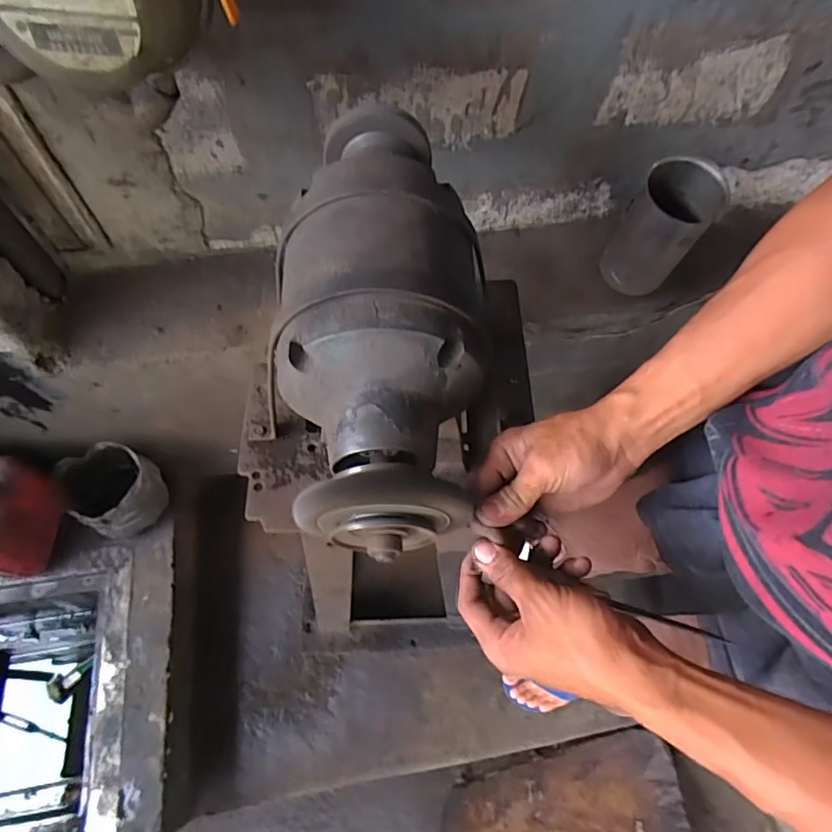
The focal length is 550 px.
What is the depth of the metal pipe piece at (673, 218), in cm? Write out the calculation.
Edges: (713, 162), (604, 281)
Physical span ~ 26.2 cm
Apparent span = sqrt((713 - 604)**2 + (281 - 162)**2) = 161 px
Depth = focal length * physical span / apparent span = 550 * 26.2 / 161 = 89.5 cm
